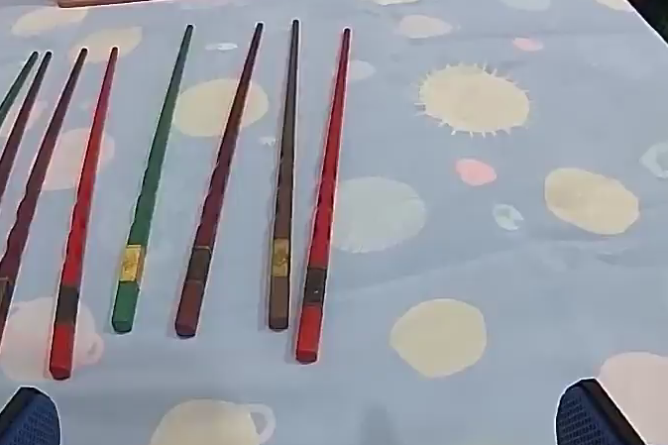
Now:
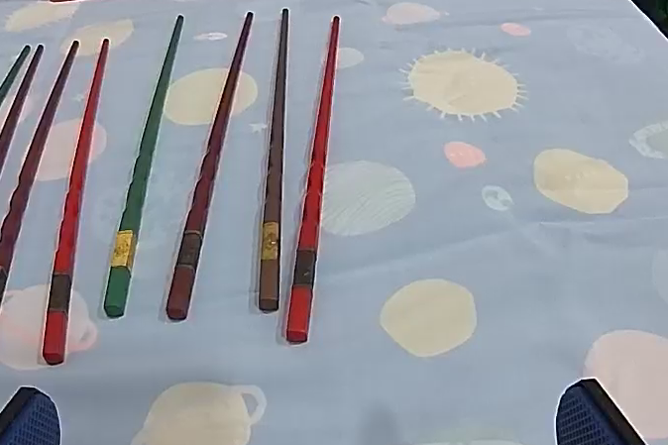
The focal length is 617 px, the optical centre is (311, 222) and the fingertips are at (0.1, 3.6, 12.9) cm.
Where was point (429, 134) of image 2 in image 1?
[440, 150]
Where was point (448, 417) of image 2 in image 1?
[457, 437]
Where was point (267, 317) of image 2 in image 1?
[276, 335]
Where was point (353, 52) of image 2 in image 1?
[364, 64]
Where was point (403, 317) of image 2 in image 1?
[413, 337]
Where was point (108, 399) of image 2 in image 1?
[115, 414]
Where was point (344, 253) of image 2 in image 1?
[354, 271]
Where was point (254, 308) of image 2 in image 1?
[263, 326]
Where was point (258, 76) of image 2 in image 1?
[268, 88]
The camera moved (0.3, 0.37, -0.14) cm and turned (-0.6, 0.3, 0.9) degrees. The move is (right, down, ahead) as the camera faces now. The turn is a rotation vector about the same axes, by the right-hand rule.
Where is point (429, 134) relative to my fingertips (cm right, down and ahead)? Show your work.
Same point in image 1: (440, 150)
Lens distortion: small
With the camera's turn undone = (440, 150) rotated by (0.6, -0.3, -0.9) degrees = (436, 142)
Parallax in y = 142 - 134 = 8 px, too small to triangulate
Depth ~ 29.2 cm
Right of the camera = (x - centre x) * depth / focal length = (429 - 311) * 29.2 / 617 = 5.6 cm
Down from the camera = (y - centre y) * depth / focal length = (134 - 222) * 29.2 / 617 = -4.2 cm
From the fingertips = (right, down, depth) - fingertips = (5.6, -4.2, 29.2) - (0.1, 3.6, 12.9) = (5.5, -7.8, 16.3) cm
If I closed now, would that point be between the fingertips? no
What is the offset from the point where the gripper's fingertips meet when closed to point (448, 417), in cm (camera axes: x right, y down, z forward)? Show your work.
Same point in image 1: (457, 437)
Lens distortion: too large to triangulate
Depth ~ 18.7 cm
Right of the camera ~ 4.4 cm
Down from the camera ~ 6.3 cm
From the fingertips = (right, down, depth) - fingertips = (4.4, 6.3, 18.7) - (0.1, 3.6, 12.9) = (4.3, 2.7, 5.8) cm
If I closed now, would that point be between the fingertips? no
